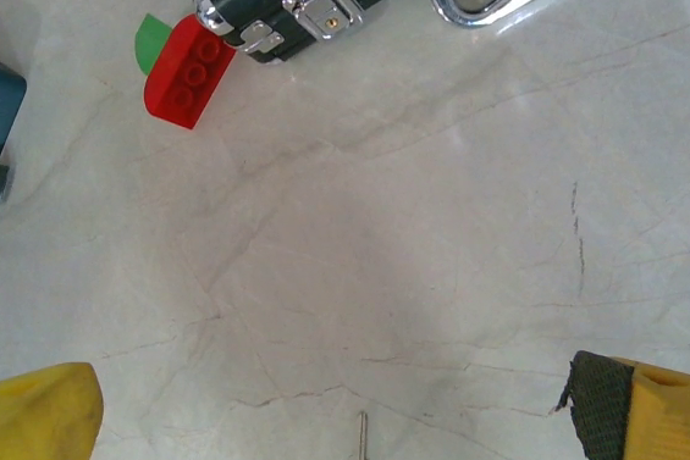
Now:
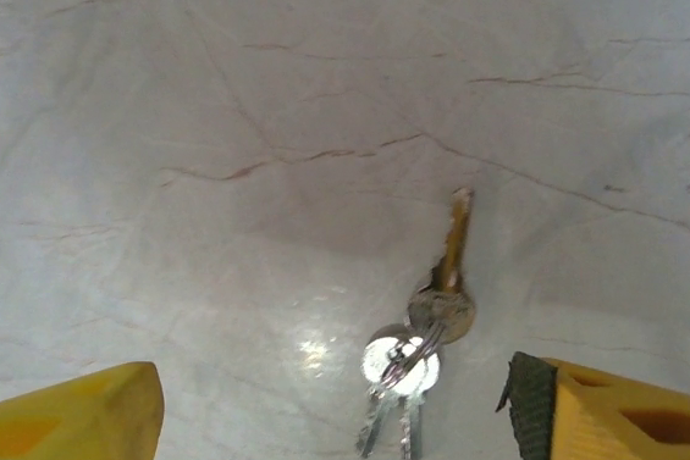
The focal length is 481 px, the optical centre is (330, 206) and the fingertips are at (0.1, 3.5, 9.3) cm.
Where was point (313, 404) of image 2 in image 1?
out of view
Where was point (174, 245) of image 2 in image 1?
[234, 442]
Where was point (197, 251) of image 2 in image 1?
[244, 445]
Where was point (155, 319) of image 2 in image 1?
out of view
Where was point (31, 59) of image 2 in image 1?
[178, 344]
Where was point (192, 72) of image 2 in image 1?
[245, 353]
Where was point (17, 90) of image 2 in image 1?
[171, 358]
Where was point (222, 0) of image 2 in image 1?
[258, 321]
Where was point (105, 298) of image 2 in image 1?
out of view
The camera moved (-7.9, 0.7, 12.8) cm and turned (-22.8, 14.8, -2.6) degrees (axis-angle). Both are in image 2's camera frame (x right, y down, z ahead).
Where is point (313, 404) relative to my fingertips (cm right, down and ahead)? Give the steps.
Same point in image 1: out of view, so can't triangulate
Depth by eye ≈ 13.3 cm
Right of the camera = (x - centre x) * depth / focal length = (313 - 330) * 13.3 / 481 = -0.5 cm
Down from the camera = (y - centre y) * depth / focal length = (404 - 206) * 13.3 / 481 = 5.5 cm
From the fingertips = (right, down, depth) - fingertips = (-0.5, 5.5, 13.3) - (0.1, 3.5, 9.3) = (-0.6, 2.0, 4.0) cm
Between the fingers? no
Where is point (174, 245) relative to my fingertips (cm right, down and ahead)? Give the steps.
Same point in image 1: (234, 442)
Lens distortion: small
Corrected for the turn = (234, 442) rotated by (22.8, -14.8, 2.6) degrees = (105, 236)
Disparity in x = 105 - 174 = -69 px
Pixels from centre = 105 - 330 = -225 px
Depth = (focal length * move right - pixels from centre * move ahead) / disparity = (481 * (-7.9) - (-225) * 12.8) / (-69) = (-3799.9 - (-2880)) / (-69) = -919.9 / (-69) = 13.3 cm
Right of the camera = (x - centre x) * depth / focal length = (174 - 330) * 13.3 / 481 = -4.3 cm
Down from the camera = (y - centre y) * depth / focal length = (245 - 206) * 13.3 / 481 = 1.1 cm
From the fingertips = (right, down, depth) - fingertips = (-4.3, 1.1, 13.3) - (0.1, 3.5, 9.3) = (-4.4, -2.4, 4.0) cm
Between the fingers? no
